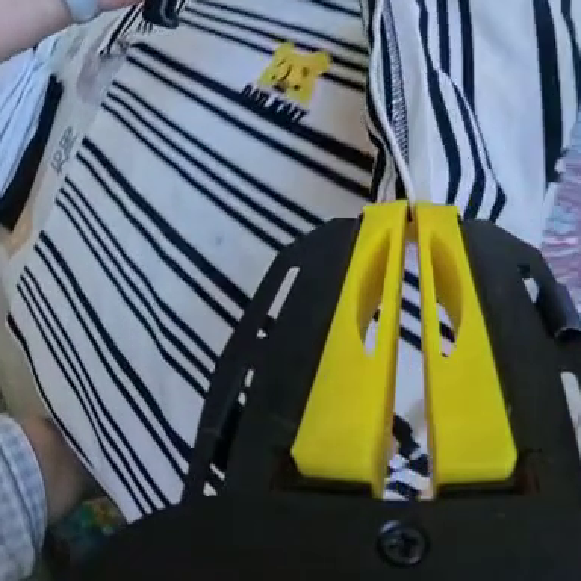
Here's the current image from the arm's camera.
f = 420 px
Relative to the camera, the spot at x=68, y=52 sits at a depth of 68 cm.
The distance separating the spot at x=139, y=289 and the spot at x=97, y=41 is roughly 47 cm.
Seen from the camera, the spot at x=149, y=232 lies at a depth of 43 cm.
